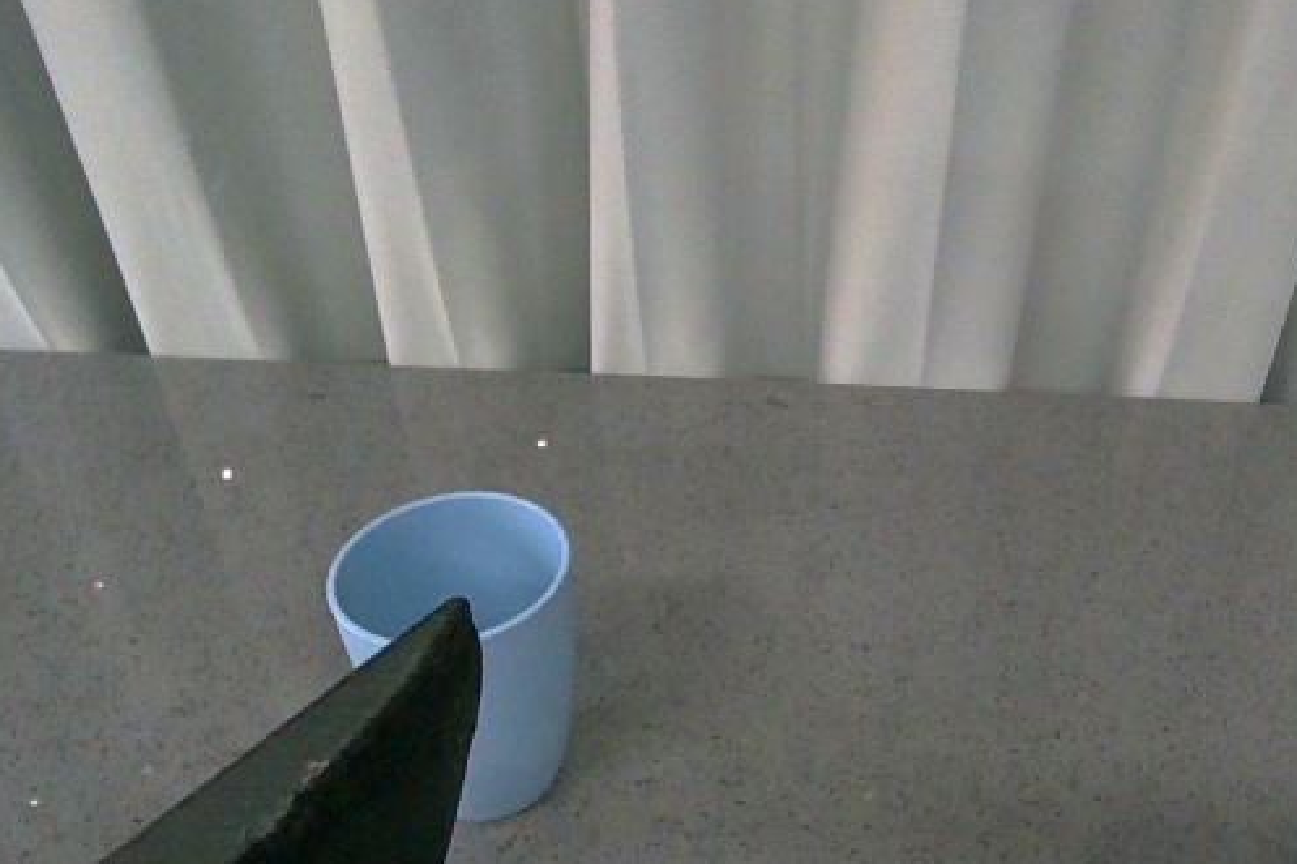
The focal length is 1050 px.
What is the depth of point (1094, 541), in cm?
54.1
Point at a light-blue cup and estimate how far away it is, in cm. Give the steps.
Position in the image: (491, 549)
Edges: (410, 501), (550, 781)
Apparent span = √((550 - 410)² + (781 - 501)²) = 313 px
Actual span ≈ 11.6 cm
Depth = focal length × actual span / apparent span = 1050 × 11.6 / 313 = 38.9 cm
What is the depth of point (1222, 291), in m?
0.622
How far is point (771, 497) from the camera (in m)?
0.569
